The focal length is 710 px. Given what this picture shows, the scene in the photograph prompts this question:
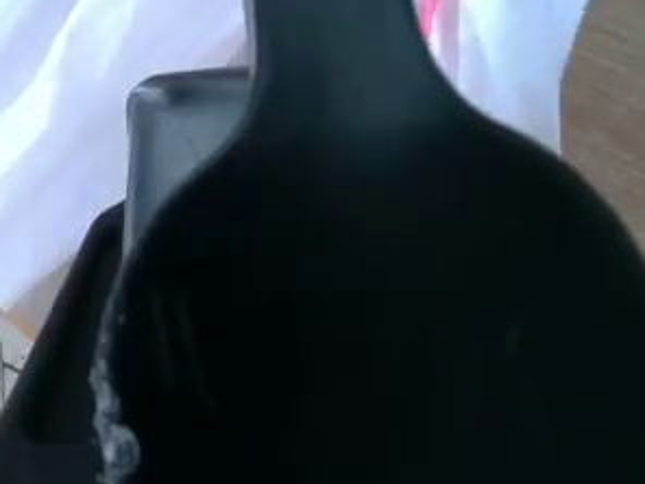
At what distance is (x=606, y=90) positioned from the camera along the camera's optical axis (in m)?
0.256

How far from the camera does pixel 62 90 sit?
0.226 m

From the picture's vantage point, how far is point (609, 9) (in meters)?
0.271

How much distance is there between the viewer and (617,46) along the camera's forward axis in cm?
26.4

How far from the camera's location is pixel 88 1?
0.220 metres

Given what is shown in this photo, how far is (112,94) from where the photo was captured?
0.233 metres

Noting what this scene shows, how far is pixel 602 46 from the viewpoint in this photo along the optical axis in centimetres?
26.4

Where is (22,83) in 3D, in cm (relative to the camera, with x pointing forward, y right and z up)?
(22.0, -9.7, 5.2)

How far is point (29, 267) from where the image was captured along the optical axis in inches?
8.93

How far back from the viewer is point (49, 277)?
232 mm
